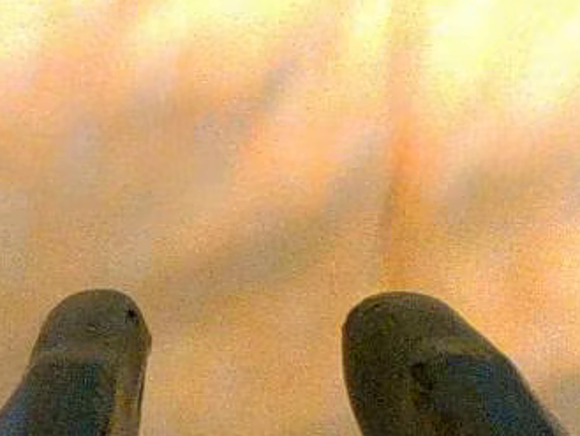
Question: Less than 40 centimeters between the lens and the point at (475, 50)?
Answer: Yes

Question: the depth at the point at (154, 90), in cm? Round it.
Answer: 18 centimeters

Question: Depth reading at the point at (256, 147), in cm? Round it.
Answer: 18 centimeters

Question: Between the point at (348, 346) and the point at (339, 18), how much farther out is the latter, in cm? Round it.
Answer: 8 centimeters

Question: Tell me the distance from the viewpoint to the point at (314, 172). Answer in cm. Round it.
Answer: 19 centimeters

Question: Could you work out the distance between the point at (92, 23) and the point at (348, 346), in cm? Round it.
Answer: 12 centimeters

